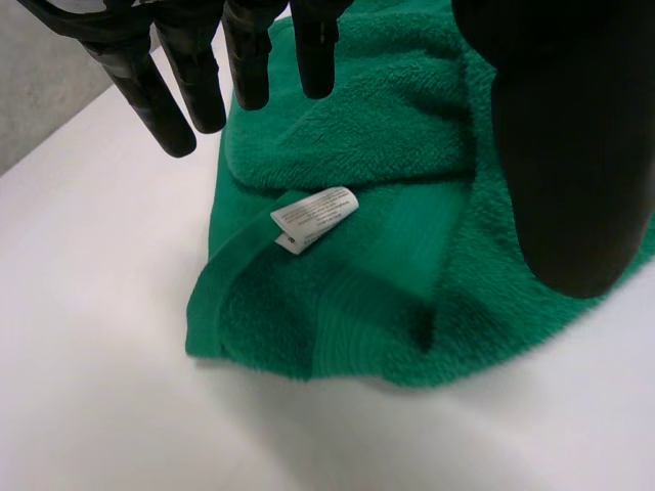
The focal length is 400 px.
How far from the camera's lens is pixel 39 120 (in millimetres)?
519

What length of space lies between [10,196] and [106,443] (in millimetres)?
379

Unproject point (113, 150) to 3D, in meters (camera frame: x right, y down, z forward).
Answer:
(-0.223, -0.102, 0.413)

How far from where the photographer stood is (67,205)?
37.8 centimetres

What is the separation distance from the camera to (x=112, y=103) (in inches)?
19.95

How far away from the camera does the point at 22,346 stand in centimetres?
27.2

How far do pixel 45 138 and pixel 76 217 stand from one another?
258 mm

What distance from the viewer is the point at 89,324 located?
26.1 cm

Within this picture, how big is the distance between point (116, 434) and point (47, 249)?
8.36 inches

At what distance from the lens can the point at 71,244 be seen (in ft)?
1.083

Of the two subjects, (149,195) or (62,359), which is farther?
(149,195)

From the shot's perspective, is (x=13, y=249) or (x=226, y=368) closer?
(x=226, y=368)

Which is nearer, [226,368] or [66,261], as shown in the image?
[226,368]

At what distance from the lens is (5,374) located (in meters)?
0.260

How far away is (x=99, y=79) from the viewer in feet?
1.811

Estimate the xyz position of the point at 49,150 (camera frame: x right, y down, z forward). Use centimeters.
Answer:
(-34.3, -12.1, 49.0)

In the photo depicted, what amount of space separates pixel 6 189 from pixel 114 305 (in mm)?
322
